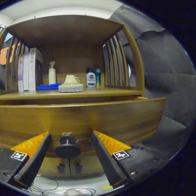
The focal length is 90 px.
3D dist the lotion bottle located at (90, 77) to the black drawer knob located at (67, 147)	49.9 centimeters
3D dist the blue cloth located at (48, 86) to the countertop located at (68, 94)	23.5 centimeters
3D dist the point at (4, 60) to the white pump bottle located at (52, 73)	80.4 centimeters
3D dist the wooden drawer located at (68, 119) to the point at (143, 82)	29.2 centimeters
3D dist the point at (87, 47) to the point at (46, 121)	63.1 centimeters
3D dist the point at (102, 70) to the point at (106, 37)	27.9 centimeters
